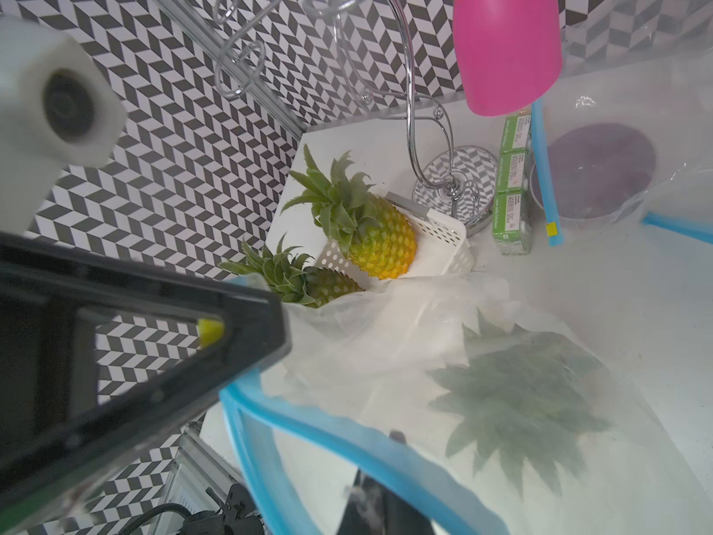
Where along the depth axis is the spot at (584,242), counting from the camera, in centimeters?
32.8 cm.
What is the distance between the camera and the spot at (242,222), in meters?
0.734 m.
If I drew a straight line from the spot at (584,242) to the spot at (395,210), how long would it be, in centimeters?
21.7 cm.
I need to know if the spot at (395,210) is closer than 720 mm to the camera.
Yes.
